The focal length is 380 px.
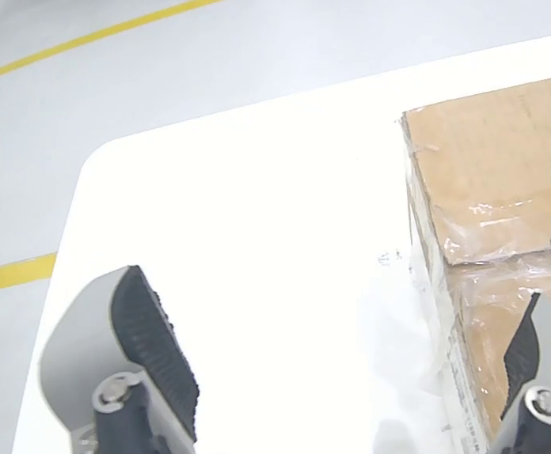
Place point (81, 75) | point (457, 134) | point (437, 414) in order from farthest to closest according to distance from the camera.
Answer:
point (81, 75)
point (437, 414)
point (457, 134)

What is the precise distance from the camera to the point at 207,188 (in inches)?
19.76

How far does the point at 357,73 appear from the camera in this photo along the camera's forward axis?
1465mm

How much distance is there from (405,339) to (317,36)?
160.5cm

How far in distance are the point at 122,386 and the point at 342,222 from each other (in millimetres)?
346

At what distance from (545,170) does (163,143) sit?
496 millimetres

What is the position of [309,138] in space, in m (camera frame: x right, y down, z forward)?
(0.044, -0.111, 0.495)

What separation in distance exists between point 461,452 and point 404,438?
1.84 inches

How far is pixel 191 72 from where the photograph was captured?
1777mm

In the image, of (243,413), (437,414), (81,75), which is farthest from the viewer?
(81,75)

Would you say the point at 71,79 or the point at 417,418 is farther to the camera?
the point at 71,79

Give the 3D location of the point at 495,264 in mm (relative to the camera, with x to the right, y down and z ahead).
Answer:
(102, 16, 162)

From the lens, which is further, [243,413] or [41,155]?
[41,155]

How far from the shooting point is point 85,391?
90 millimetres

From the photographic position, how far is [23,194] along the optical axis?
1.67 metres

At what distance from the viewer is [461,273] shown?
16.5cm

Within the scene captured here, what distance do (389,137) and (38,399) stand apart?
48.5 centimetres

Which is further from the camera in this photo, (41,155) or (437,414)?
(41,155)

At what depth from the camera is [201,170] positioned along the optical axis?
1.716 ft

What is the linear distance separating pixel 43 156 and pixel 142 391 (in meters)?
1.95

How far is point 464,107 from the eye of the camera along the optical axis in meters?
0.22

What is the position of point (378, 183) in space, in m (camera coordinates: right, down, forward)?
(0.115, -0.049, 0.425)

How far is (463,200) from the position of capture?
188mm
